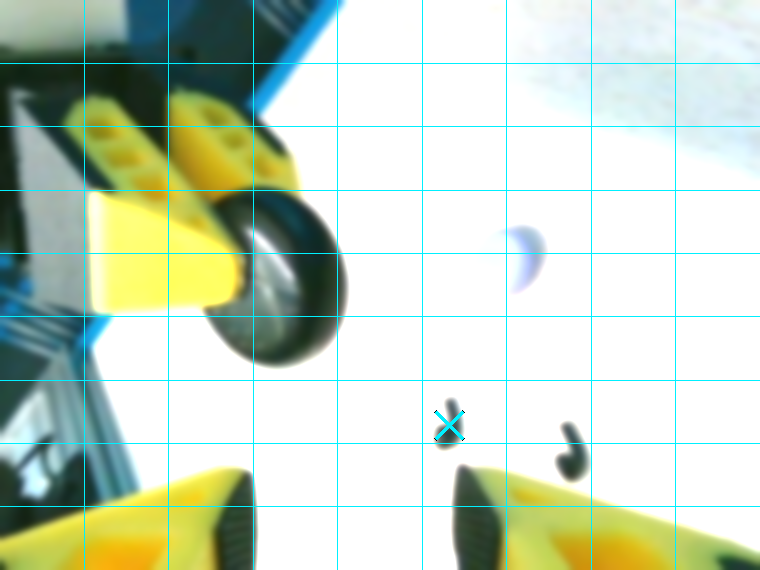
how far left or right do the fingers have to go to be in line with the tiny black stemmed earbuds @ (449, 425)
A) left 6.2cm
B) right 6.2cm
B)
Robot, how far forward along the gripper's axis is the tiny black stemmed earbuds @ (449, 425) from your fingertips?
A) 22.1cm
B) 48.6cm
A)
